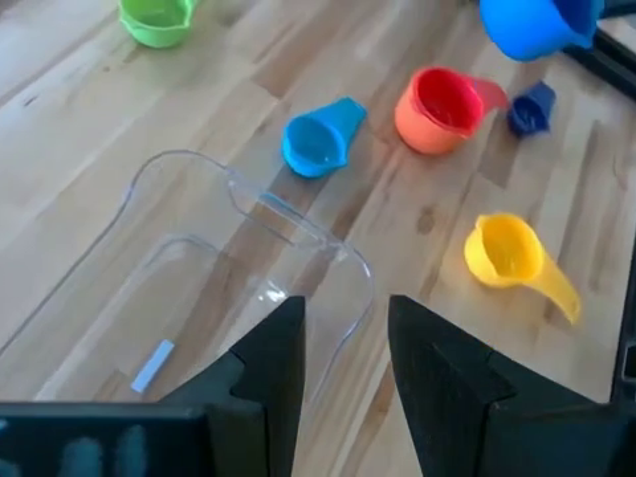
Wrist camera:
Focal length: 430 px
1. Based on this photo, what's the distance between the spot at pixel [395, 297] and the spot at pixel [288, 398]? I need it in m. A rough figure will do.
0.05 metres
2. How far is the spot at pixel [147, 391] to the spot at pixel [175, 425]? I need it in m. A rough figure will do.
0.32 metres
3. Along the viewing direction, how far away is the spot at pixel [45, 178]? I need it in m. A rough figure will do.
0.35 metres
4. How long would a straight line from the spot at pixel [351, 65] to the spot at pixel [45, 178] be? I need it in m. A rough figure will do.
0.34 metres
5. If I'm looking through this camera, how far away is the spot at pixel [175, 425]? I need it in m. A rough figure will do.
0.03 metres
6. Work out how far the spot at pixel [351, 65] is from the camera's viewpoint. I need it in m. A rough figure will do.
0.50 metres
